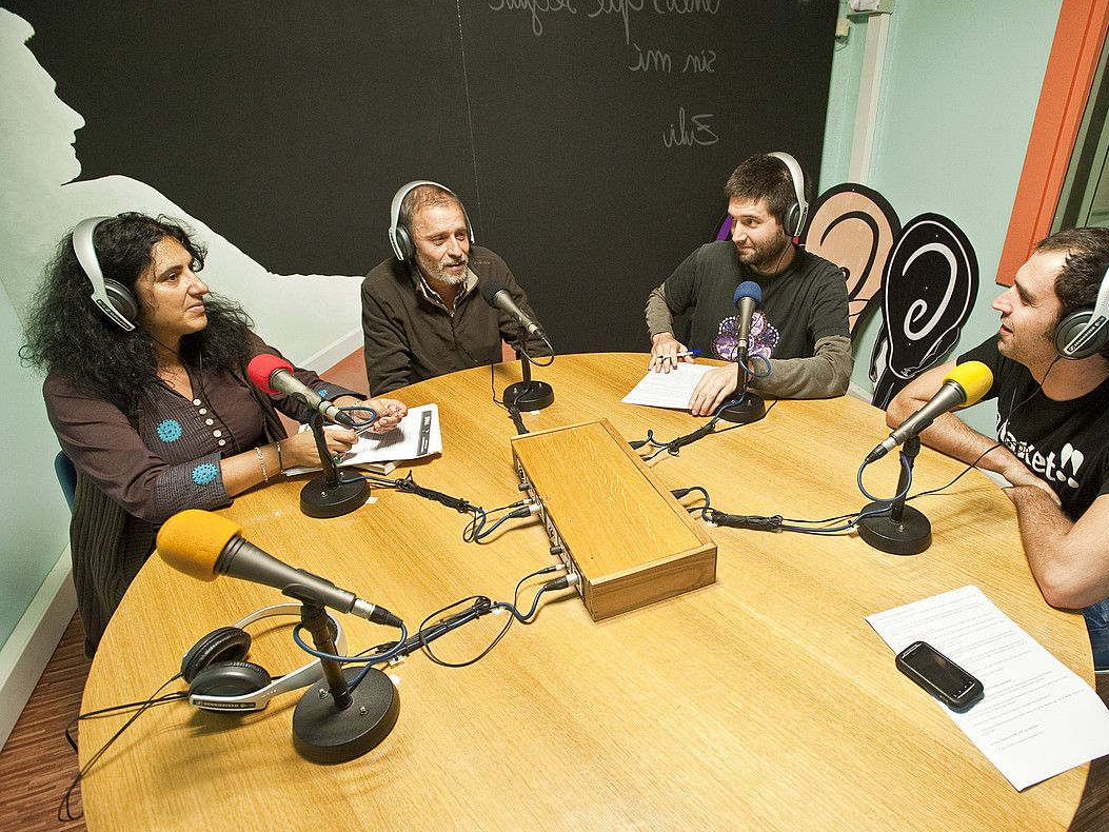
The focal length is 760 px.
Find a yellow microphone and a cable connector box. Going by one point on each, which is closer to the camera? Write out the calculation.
Yellow microphone: at (251, 562), depth: about 68.5 cm
Cable connector box: at (612, 517), depth: about 99.6 cm
Comparison: 68.5 < 99.6
Answer: yellow microphone
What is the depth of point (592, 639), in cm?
90.1
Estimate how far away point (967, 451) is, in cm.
125.1
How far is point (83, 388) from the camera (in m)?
1.152
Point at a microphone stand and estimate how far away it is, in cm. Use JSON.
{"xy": [340, 707], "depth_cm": 79.2}
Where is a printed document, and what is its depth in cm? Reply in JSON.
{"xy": [1015, 687], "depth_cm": 83.5}
